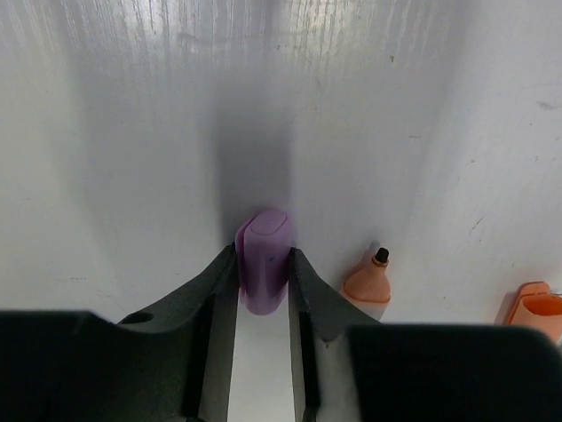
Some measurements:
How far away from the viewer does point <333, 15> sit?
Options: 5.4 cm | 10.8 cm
10.8 cm
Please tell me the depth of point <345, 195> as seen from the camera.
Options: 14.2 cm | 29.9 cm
14.2 cm
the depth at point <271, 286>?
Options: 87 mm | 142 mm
142 mm
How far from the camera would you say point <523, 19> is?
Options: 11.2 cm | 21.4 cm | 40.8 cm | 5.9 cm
11.2 cm
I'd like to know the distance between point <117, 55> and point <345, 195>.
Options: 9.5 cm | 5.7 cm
9.5 cm
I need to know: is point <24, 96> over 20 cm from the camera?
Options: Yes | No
No
